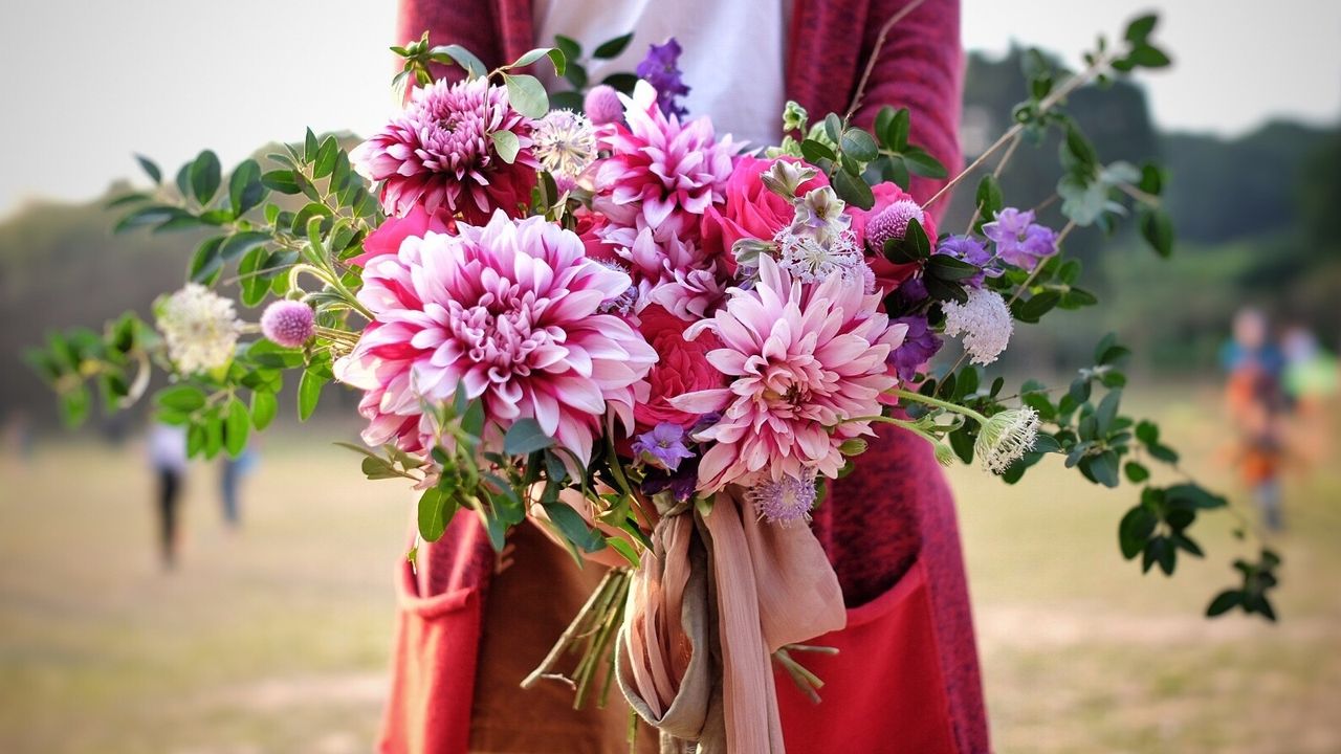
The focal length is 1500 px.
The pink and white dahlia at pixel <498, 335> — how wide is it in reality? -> Side to side, the width of the pink and white dahlia at pixel <498, 335> is about 14.7cm.
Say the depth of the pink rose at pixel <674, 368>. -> The camera depth at the pink rose at pixel <674, 368> is 81.9cm.
